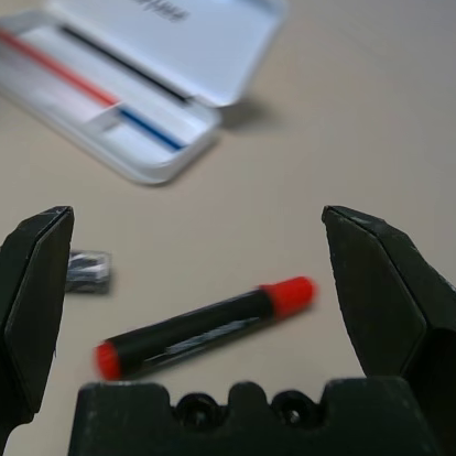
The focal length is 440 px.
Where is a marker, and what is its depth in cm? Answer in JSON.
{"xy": [203, 326], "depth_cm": 19.2}
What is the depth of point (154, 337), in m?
0.18
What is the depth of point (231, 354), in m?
0.20
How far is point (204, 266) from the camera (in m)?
0.24
